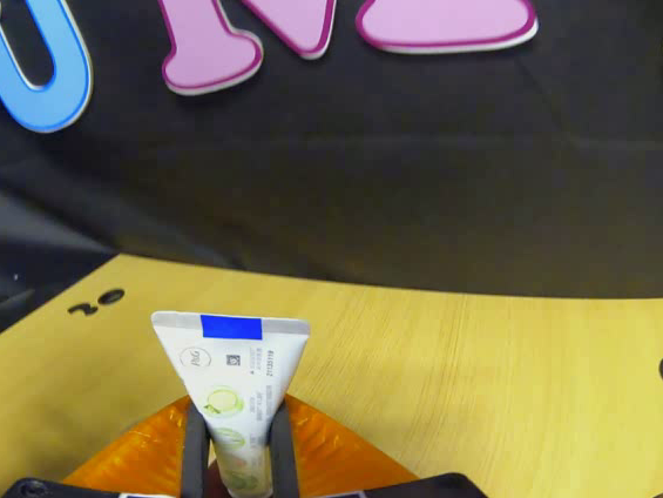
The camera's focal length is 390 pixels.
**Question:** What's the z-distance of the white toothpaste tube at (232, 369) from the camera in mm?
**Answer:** 114 mm

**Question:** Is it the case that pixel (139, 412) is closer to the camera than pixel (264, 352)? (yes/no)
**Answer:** no

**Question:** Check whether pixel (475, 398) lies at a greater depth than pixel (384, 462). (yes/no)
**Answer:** yes

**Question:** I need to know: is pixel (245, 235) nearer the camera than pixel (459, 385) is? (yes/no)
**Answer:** no

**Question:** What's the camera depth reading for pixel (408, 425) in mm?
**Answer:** 312 mm

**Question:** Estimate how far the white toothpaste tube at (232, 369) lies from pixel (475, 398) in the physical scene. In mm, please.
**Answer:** 302 mm

